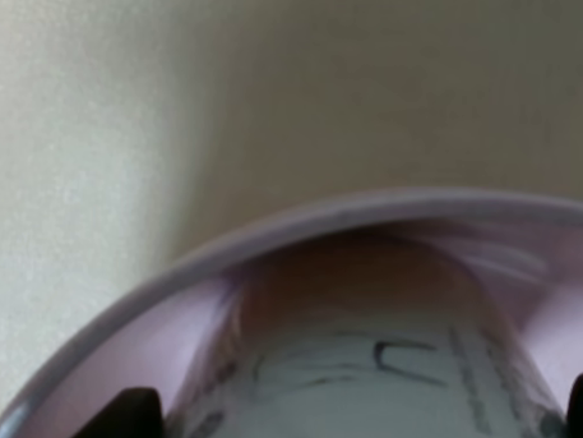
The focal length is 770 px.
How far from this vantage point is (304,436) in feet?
0.27

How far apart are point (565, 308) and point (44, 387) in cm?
10.4

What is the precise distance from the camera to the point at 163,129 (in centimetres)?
14.9

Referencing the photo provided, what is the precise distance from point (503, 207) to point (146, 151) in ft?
0.22

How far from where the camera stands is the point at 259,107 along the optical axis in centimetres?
14.8

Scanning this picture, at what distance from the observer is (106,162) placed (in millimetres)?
151

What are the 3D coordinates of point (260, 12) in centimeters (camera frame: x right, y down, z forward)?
(-0.6, -3.8, 14.5)

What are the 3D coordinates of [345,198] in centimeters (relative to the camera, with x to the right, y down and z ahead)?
(1.0, -0.4, 14.9)

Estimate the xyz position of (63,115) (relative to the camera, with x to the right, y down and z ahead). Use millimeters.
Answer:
(-43, -19, 149)

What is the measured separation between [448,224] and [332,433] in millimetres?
70

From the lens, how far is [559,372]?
0.15m

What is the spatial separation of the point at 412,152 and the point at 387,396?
72 mm

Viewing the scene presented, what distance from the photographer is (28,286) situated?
156mm

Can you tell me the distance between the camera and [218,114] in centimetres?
14.9

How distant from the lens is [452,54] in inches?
5.77

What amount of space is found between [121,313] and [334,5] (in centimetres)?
7.2

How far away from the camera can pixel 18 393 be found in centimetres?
16.0
